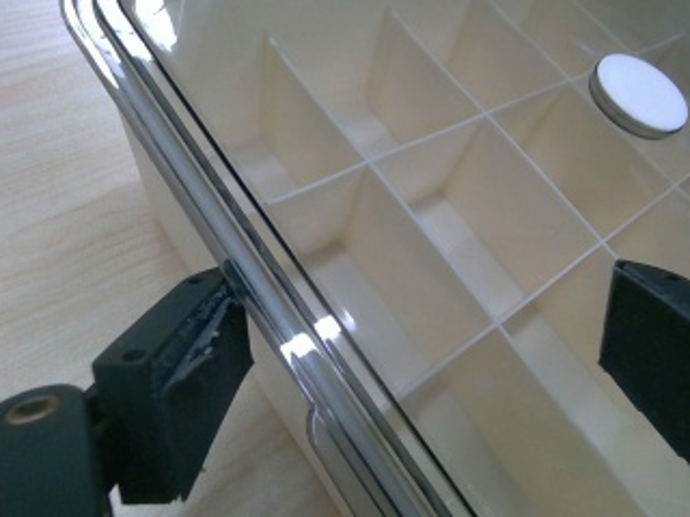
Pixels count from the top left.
**What's the depth of the spot at pixel x=154, y=337 in this frame in millimetres? Leave out the unit.**
70

**Between the spot at pixel x=546, y=29 and the spot at pixel x=229, y=455, which is nearer the lens?**
spot at pixel x=229, y=455

**Camera distance of the spot at pixel x=553, y=427 in millimetres? Leave out the unit.**
127

